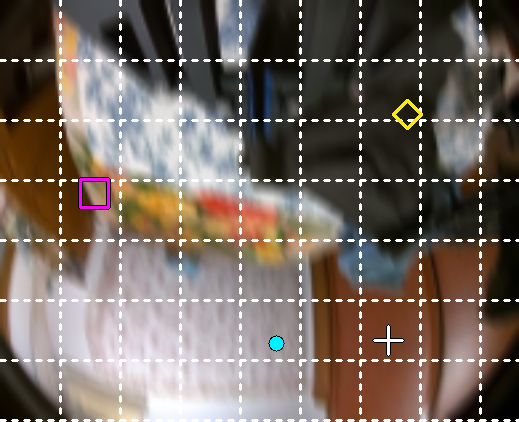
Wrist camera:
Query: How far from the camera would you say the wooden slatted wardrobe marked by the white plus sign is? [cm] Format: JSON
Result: {"estimate_cm": 66.5}
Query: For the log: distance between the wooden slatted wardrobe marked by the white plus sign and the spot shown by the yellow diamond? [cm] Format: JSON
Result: {"estimate_cm": 106.7}
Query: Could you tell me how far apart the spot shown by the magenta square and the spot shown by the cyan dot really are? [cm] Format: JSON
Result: {"estimate_cm": 198.2}
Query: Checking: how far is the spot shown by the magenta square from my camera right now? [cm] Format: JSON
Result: {"estimate_cm": 75.7}
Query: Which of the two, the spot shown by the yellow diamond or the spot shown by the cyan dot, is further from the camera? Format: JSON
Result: {"estimate": "spot shown by the cyan dot"}
